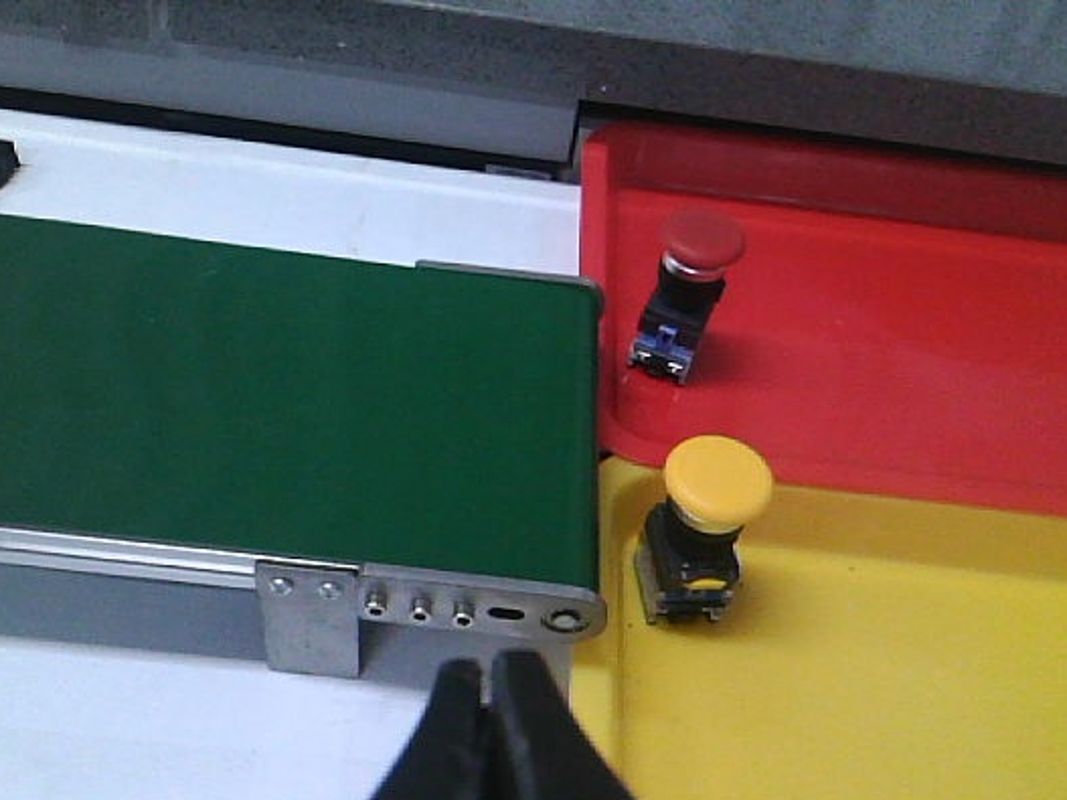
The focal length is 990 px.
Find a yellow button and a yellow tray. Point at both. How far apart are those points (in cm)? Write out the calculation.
Yellow button: at (719, 481), depth: about 34.5 cm
Yellow tray: at (893, 750), depth: about 36.7 cm
Difference in the image plane: about 12.0 cm
Depth difference = 36.7 - 34.5 = 2.2 cm
Total distance = sqrt(difference in the image plane^2 + depth difference^2) = sqrt(12.0^2 + 2.2^2) = 12.2 cm
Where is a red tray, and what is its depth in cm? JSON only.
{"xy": [926, 325], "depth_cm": 52.4}
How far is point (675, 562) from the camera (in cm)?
37.0
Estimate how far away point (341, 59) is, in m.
0.528
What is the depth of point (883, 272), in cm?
55.1
